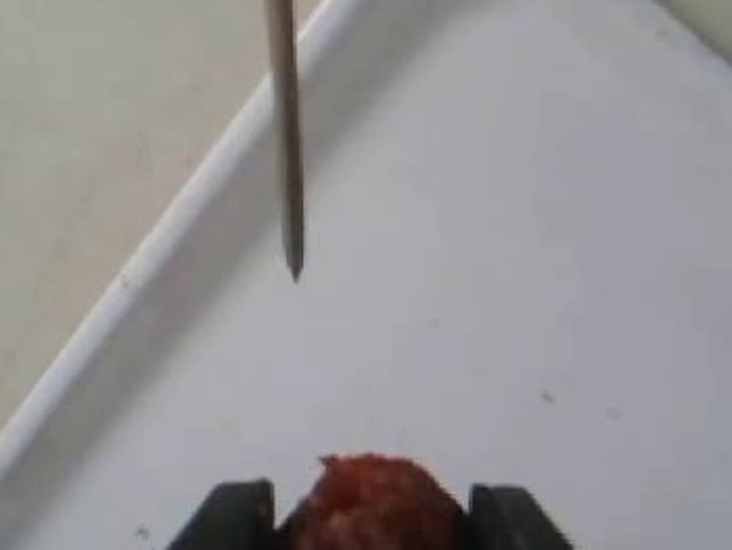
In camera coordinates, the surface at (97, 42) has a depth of 225 millimetres.
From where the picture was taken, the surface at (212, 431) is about 246 millimetres away.
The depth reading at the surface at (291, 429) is 242 millimetres.
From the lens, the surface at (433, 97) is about 213 millimetres away.
